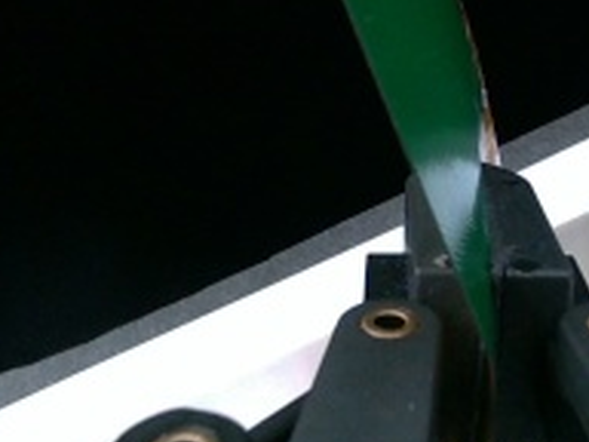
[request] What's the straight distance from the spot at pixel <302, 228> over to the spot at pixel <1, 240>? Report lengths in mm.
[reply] 453 millimeters or so.
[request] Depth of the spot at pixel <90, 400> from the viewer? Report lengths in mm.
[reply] Around 399 millimeters.
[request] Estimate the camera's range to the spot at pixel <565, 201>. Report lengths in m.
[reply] Maybe 0.370 meters.
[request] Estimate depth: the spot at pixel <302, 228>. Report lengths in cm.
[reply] Close to 113.0 centimeters.
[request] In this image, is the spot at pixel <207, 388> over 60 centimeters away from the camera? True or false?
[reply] False
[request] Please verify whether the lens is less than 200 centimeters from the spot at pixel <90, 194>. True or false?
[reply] True
